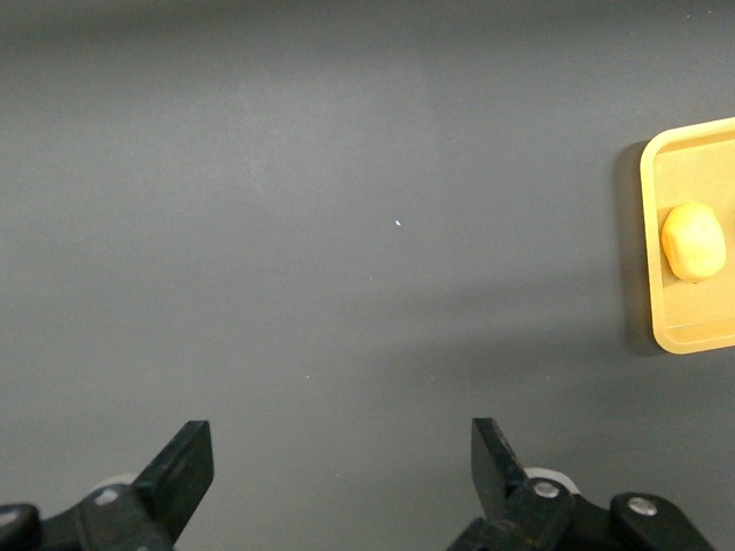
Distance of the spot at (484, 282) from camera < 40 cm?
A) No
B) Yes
A
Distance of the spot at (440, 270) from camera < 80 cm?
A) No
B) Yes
B
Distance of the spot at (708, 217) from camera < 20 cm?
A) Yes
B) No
B
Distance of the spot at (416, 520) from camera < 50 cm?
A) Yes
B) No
B
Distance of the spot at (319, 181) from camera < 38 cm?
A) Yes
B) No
B
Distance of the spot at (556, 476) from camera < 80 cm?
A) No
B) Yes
B
